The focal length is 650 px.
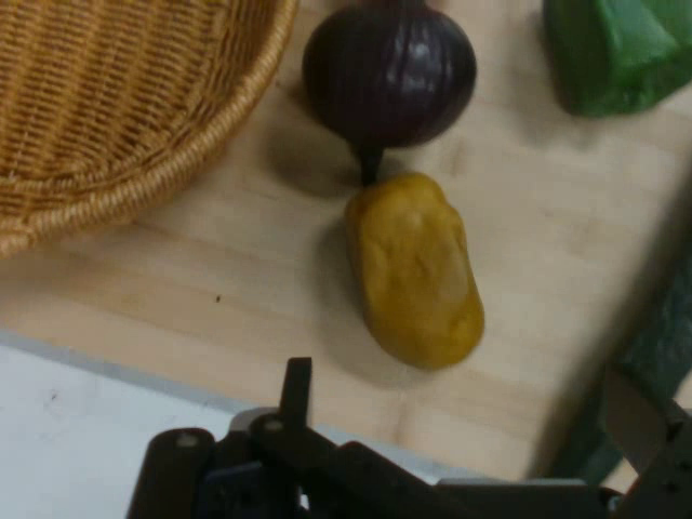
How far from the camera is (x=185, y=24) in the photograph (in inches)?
13.77

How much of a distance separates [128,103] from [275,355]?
149 millimetres

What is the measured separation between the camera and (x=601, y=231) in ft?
1.114

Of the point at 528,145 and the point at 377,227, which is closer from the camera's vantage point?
the point at 377,227

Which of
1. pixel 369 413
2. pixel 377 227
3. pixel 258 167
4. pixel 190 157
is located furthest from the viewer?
pixel 258 167

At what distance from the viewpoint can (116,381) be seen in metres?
0.326

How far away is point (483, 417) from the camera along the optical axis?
314 mm

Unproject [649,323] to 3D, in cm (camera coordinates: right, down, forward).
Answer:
(13.8, 3.0, 30.1)

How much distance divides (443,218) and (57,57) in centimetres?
21.8

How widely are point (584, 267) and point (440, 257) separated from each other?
0.312ft

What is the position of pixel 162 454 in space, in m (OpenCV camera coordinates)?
(-0.032, 0.034, 0.115)

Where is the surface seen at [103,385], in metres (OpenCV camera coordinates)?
(-0.120, 0.063, 0.325)

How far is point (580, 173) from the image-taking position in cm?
34.7

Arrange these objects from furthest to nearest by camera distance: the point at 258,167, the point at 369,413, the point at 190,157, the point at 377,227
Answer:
the point at 258,167
the point at 369,413
the point at 377,227
the point at 190,157

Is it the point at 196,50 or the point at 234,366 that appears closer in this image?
the point at 234,366

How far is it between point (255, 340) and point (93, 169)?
0.118m

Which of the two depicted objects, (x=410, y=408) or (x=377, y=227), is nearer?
(x=377, y=227)

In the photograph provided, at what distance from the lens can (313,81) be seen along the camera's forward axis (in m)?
0.299

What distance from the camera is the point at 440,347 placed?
28.1cm

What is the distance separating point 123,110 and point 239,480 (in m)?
0.264

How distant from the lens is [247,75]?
27.0 centimetres

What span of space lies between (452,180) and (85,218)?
182 mm

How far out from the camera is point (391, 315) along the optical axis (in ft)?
0.922
